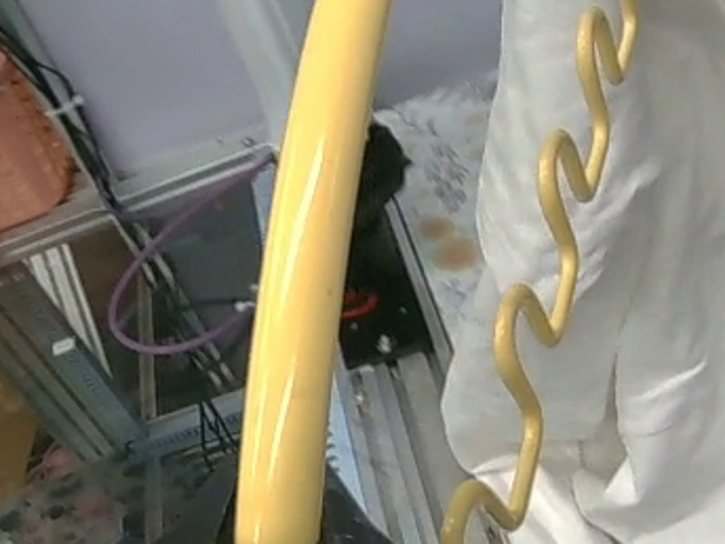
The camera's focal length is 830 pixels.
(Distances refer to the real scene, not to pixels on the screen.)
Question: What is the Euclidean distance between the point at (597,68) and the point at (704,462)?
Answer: 24.9 cm

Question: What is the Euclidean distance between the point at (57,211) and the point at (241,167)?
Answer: 22.7 cm

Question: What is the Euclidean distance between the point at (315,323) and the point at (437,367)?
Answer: 54.1 cm

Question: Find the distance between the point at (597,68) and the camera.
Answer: 30.1 cm

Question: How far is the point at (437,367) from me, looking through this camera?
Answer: 63.5 cm

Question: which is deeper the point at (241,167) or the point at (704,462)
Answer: The point at (241,167)

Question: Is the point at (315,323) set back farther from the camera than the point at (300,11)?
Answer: No

